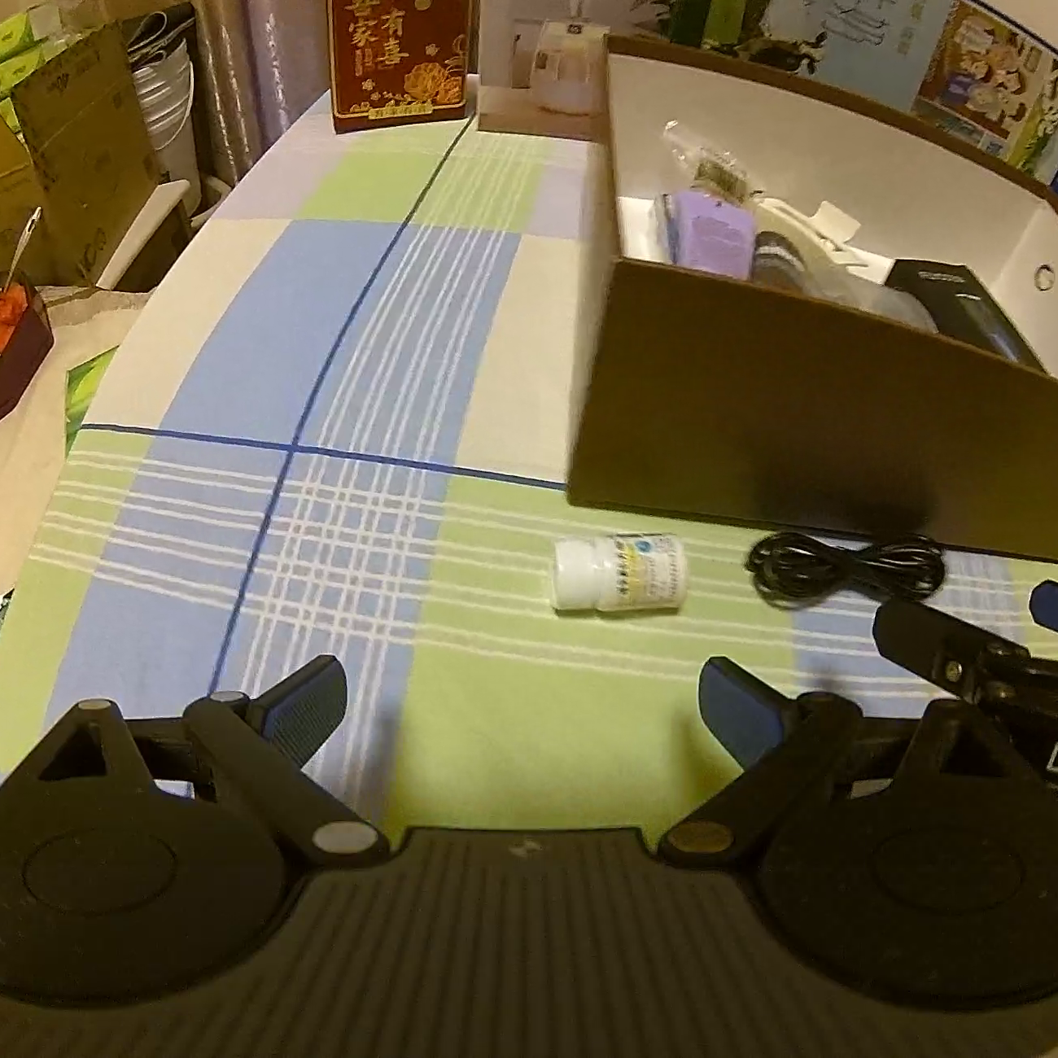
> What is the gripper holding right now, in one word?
Nothing
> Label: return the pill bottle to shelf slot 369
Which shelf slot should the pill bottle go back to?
The pill bottle should go back to shelf slot 369.
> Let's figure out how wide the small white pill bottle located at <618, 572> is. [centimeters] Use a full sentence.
The width of the small white pill bottle located at <618, 572> is 2.8 centimetres.
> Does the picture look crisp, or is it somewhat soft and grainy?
Somewhat soft and grainy
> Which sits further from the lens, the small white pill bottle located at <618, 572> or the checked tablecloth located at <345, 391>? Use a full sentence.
For the checked tablecloth located at <345, 391> versus the small white pill bottle located at <618, 572>, the deeper object is the checked tablecloth.
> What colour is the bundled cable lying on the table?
Black
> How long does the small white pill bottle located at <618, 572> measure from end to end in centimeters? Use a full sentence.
The overall length of the small white pill bottle located at <618, 572> works out to 4.8 centimetres.
